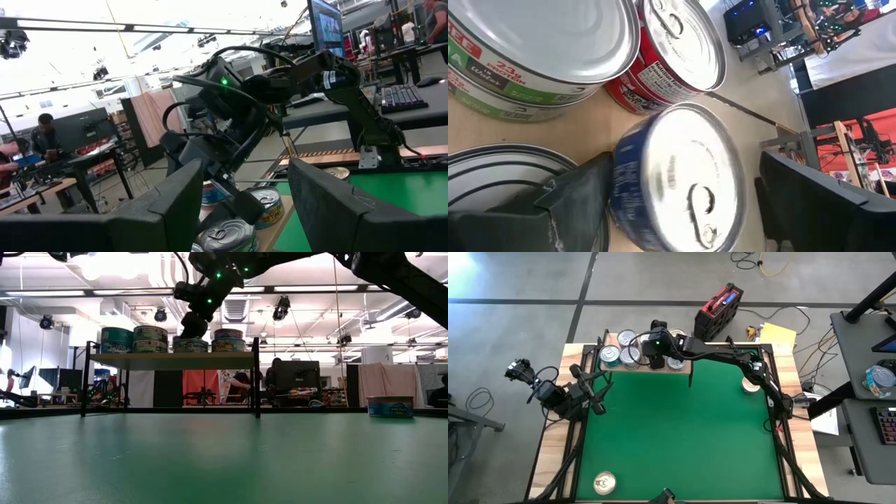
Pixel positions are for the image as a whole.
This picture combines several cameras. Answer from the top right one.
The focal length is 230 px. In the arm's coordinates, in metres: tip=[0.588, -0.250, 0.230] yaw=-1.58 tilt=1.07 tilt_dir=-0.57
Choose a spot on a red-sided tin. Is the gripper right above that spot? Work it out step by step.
Red-sided tin: at (672, 48)
Where the gripper would land: (680, 167)
Offset right in the image ≈ -0.004 m
Offset up in the image ≈ 0.080 m
Image right, in the arm's axes = (cos(yaw), sin(yaw)) = (cos(-1.58), sin(-1.58)) = (-0.009, -1.000)
Image up, in the arm's axes = (-sin(yaw), cos(yaw)) = (1.000, -0.009)
Move = offset right × image right + offset up × image up = -0.004 × (-0.009, -1.000) + 0.080 × (1.000, -0.009) = (0.080, 0.003) m
New position = tip + move = (0.588, -0.250) + (0.080, 0.003) = (0.668, -0.247) m
Distance to move = √(0.080² + 0.003²) = 0.080 m
Lined up (within 0.02 m)? 0.080 ≥ 0.02, so no
